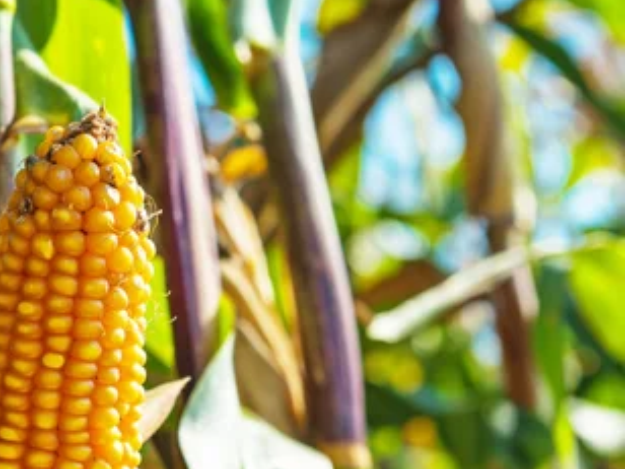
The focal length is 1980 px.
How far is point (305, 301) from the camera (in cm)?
79.7
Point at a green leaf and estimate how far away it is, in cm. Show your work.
Pixel: (473, 287)
Opposite edges: (368, 329), (611, 238)
Apparent size = √((611 − 368)² + (329 − 238)²) = 259 px
Actual size ≈ 12.1 cm
Distance from the camera = focal length × actual size / apparent size = 1980 × 12.1 / 259 = 92.5 cm
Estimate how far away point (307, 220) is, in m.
0.798
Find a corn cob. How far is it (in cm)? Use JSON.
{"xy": [61, 386], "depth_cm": 56.1}
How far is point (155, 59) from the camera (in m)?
0.730
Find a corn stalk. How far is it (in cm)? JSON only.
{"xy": [191, 358], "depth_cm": 70.8}
